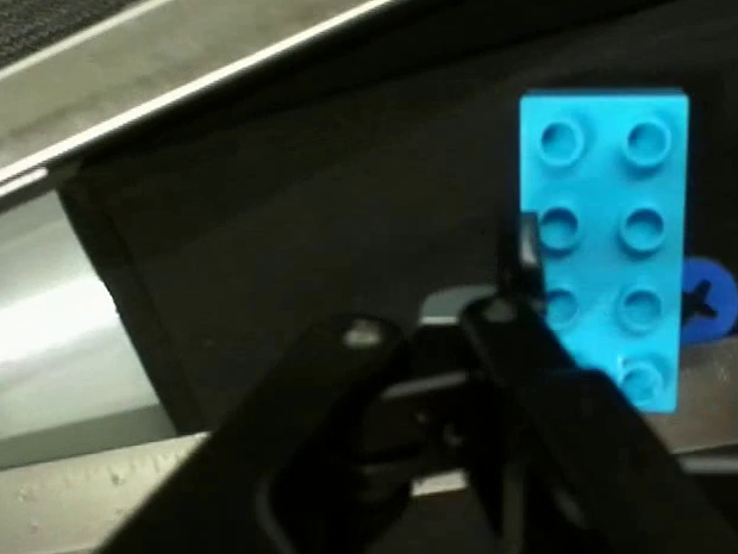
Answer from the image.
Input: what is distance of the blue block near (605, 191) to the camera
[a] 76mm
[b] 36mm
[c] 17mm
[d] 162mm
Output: [d] 162mm
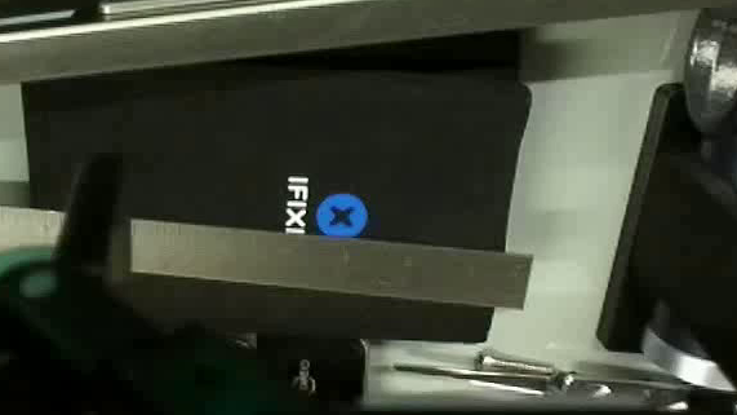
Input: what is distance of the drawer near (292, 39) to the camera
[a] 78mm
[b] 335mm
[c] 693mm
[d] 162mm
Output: [b] 335mm
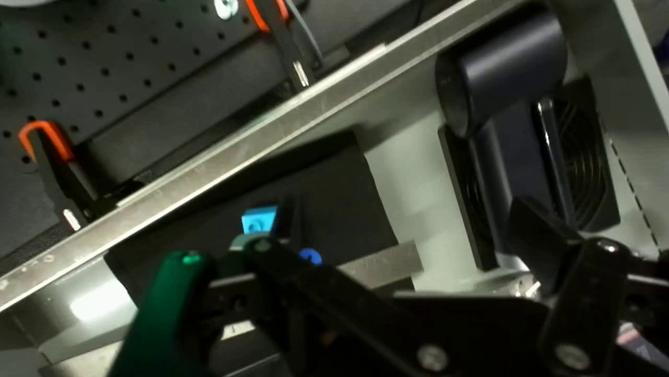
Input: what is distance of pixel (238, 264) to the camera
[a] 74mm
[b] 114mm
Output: [b] 114mm
